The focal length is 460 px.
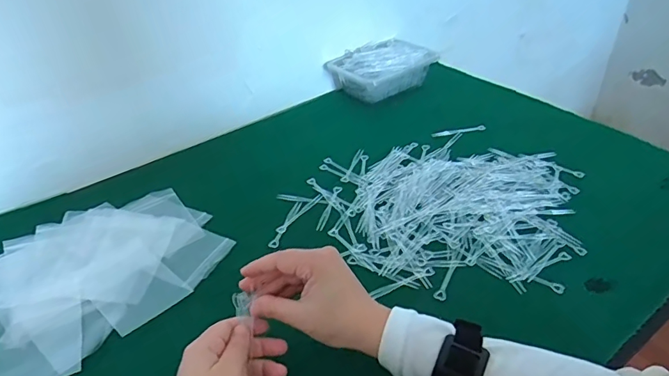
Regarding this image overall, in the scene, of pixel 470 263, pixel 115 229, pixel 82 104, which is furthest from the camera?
pixel 82 104

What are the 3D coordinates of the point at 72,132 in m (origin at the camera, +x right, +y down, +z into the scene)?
(-0.408, -0.086, 0.716)

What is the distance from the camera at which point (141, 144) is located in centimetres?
73.6

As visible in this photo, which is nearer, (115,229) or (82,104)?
(115,229)

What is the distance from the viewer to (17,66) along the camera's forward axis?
0.735 metres

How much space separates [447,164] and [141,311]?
0.419 metres

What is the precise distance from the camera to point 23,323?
46.0 centimetres

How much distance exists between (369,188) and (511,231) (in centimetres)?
18.4

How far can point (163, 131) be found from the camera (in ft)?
2.452

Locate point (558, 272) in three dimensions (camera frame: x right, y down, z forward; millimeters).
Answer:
(232, 88, 478)

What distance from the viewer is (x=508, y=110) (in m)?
0.831

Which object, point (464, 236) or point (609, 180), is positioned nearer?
point (464, 236)

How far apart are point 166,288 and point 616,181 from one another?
678 millimetres

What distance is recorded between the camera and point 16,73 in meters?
0.731

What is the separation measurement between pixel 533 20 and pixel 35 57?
47.29 inches

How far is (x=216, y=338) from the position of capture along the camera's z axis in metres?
0.377

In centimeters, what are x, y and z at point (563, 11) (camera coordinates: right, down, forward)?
(63.7, -49.0, 127.7)

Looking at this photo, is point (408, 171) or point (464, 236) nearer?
point (464, 236)

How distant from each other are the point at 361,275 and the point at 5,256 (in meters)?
0.395

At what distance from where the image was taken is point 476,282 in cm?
48.8

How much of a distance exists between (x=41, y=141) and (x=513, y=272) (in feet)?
2.280

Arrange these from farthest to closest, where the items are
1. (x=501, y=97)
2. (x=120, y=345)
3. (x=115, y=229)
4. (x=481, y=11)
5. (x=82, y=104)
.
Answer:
(x=481, y=11), (x=501, y=97), (x=82, y=104), (x=115, y=229), (x=120, y=345)

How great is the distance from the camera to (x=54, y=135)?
28.05 inches
